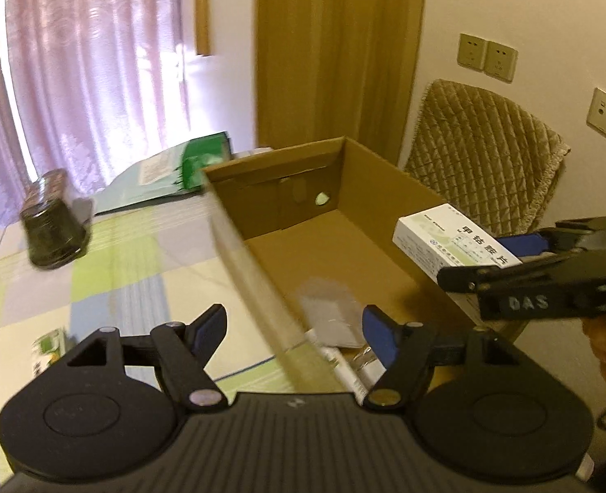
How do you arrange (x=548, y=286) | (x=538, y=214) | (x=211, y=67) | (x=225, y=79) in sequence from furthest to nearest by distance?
(x=211, y=67) > (x=225, y=79) > (x=538, y=214) > (x=548, y=286)

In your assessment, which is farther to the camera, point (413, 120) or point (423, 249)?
point (413, 120)

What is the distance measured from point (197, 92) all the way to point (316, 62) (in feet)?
2.12

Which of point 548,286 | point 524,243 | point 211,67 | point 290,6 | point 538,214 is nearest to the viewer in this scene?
point 548,286

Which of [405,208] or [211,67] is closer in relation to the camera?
[405,208]

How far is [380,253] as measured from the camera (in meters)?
0.42

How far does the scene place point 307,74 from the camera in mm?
601

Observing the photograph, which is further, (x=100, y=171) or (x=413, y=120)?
(x=100, y=171)

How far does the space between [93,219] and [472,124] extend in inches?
32.93

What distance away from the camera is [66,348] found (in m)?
0.24

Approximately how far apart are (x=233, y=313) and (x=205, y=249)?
0.389 feet

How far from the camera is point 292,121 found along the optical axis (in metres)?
0.66

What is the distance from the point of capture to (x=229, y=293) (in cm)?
36.1

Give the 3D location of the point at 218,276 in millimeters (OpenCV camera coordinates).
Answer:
(-108, 39, 380)

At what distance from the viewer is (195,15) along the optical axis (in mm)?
685

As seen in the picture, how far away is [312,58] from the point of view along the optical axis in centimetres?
58.1

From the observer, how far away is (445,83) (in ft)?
2.10

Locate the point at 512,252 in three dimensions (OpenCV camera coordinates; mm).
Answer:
(176, 7, 213)

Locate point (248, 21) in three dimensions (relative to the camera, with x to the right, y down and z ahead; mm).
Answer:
(-109, -456, 493)

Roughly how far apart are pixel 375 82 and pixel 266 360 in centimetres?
72.2

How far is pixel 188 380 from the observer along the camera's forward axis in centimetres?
6.7

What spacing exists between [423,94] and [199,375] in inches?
33.05

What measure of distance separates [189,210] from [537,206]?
694 mm
